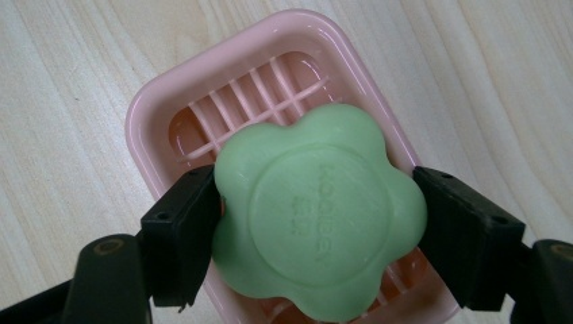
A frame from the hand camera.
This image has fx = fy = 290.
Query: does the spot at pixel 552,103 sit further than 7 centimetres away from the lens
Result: yes
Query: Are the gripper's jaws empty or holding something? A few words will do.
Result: Holding something
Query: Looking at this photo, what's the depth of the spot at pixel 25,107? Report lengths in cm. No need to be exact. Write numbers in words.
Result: thirteen centimetres
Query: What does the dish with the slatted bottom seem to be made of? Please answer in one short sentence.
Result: It seems to be made of glossy plastic.
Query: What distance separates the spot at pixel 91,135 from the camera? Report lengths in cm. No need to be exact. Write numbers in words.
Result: thirteen centimetres
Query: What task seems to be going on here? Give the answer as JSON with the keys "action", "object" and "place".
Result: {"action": "picking up or placing", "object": "green flower-shaped soap", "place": "pink soap dish"}
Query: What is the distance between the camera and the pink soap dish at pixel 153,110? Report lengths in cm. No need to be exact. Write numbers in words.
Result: ten centimetres
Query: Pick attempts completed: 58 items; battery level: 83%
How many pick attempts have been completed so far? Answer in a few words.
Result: 58 items
